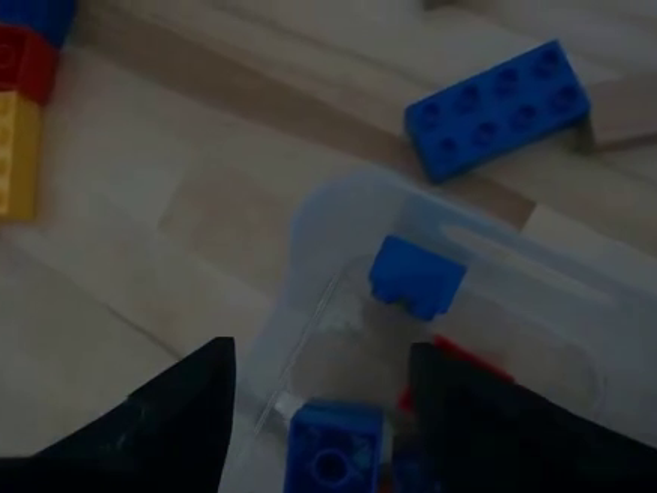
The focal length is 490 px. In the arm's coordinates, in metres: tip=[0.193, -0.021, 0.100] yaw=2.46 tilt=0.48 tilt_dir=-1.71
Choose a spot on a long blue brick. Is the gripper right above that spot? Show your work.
Long blue brick: at (496, 105)
Where the gripper would land: (370, 325)
Error right in the image: about 0.052 m
Error up in the image: about 0.088 m
Image right, in the arm's axes = (cos(yaw), sin(yaw)) = (cos(2.46), sin(2.46)) = (-0.777, 0.630)
Image up, in the arm's axes = (-sin(yaw), cos(yaw)) = (-0.630, -0.777)
Move = error right * image right + error up * image up = 0.052 * (-0.777, 0.630) + 0.088 * (-0.630, -0.777) = (-0.096, -0.036) m
Target = tip + move = (0.193, -0.021) + (-0.096, -0.036) = (0.097, -0.057) m
Length of the move = sqrt((-0.096)^2 + (-0.036)^2) = 0.103 m
Lined up (within 0.02 m)? 0.103 >= 0.02, so no
